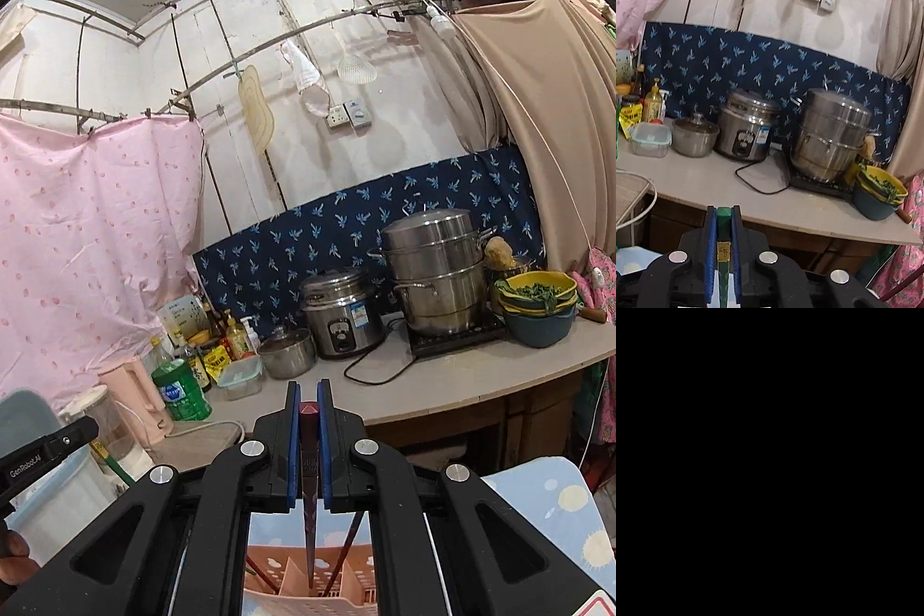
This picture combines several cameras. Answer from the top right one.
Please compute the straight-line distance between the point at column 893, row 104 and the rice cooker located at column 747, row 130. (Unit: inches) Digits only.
31.8
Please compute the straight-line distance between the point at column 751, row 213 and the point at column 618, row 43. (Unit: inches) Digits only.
36.4
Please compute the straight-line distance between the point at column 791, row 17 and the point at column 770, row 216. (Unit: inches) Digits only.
38.5
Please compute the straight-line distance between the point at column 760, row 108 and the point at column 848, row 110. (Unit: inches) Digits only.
12.9
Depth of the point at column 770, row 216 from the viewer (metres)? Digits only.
0.663
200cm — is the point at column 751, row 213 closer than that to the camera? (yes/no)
yes
